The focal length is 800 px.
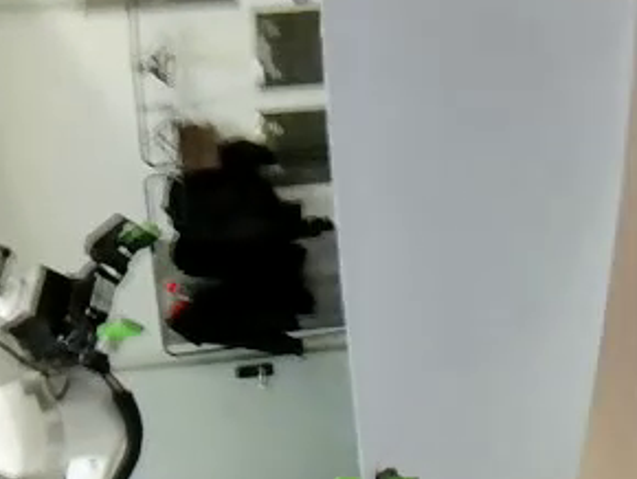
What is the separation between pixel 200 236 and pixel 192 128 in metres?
0.57

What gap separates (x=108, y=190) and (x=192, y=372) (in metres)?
1.16

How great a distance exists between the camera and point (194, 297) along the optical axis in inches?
171.73

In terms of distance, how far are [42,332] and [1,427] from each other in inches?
5.20

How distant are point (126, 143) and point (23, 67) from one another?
0.71 m

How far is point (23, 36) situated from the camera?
3.96m

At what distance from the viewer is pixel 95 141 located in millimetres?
4130

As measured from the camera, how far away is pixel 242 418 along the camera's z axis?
460.6 cm

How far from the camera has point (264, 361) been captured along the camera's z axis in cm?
454.4

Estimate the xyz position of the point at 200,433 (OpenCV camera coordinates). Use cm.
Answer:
(-71.1, 115.1, 460.8)

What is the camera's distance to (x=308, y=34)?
4113 millimetres

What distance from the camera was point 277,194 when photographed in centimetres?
425.6

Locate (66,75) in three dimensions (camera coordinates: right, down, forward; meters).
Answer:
(-1.342, -0.877, 4.034)

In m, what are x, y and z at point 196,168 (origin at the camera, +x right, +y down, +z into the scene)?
(-0.642, -0.377, 4.132)

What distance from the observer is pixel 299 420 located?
4.63 m

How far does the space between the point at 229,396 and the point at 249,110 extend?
1.65 m

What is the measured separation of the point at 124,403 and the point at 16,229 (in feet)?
12.07

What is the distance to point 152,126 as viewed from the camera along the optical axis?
13.569 ft
